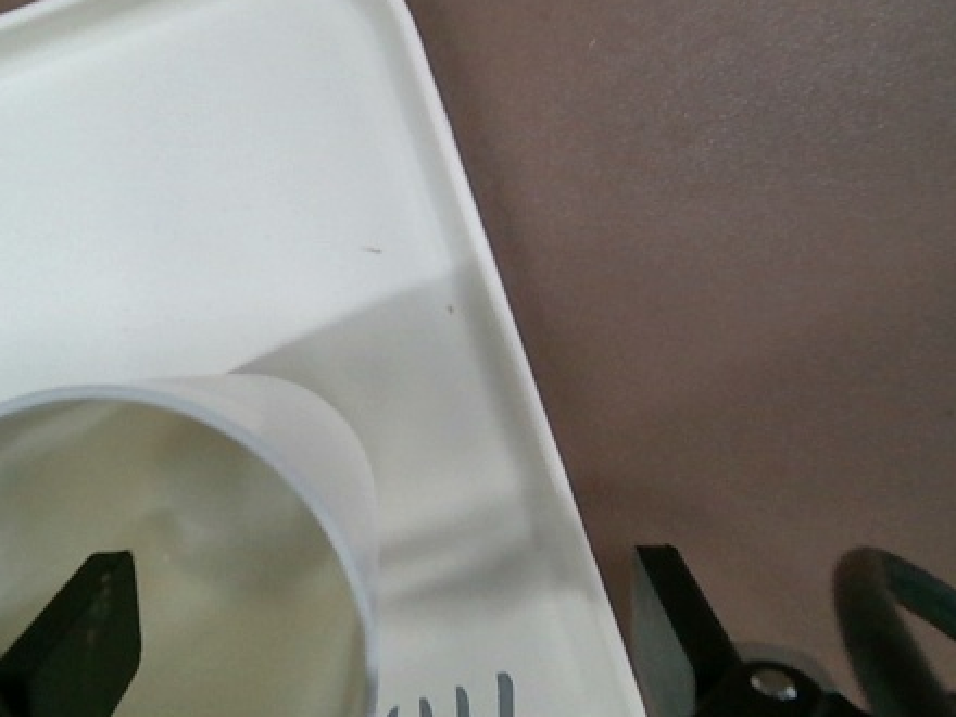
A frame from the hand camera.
Operator: Does aligning the hand with the tray at (181, 166) involve moving right? (Y/N)
Robot: N
Operator: Check the distance from my fingertips to the cup at (229, 479). In mm, please. Digits only.
Robot: 48
Operator: What distance along the pointing axis separates the jaws from the tray at (181, 166) (mm)? Digits only.
Robot: 40
